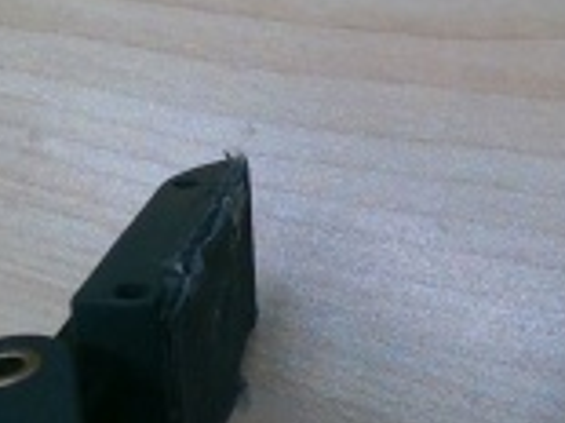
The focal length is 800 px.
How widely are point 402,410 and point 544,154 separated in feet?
0.143

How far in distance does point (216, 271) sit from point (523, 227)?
5.0cm

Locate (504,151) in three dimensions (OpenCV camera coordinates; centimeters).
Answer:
(3.3, -0.9, 11.5)

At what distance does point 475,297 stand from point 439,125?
0.028 metres

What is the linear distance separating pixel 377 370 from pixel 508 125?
0.140ft

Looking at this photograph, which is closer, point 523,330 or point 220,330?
point 220,330

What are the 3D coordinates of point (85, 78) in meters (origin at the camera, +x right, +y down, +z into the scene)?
(-0.031, -0.021, 0.131)

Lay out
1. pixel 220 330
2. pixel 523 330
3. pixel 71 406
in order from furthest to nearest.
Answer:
1. pixel 523 330
2. pixel 220 330
3. pixel 71 406

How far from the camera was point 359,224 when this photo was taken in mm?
113

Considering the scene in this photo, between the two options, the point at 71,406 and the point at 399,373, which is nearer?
the point at 71,406

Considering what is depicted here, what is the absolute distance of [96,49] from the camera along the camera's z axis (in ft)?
0.439

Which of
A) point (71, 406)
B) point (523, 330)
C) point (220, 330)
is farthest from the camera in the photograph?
point (523, 330)

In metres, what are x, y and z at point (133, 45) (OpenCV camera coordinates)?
(-0.024, -0.027, 0.133)

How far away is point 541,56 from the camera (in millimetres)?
123

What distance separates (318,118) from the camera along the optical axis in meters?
0.122

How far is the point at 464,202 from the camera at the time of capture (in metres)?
0.112

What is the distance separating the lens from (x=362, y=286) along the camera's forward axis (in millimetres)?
108

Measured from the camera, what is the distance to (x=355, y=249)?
0.365 feet

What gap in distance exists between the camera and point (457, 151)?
0.382 ft

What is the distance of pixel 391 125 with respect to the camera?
0.393ft
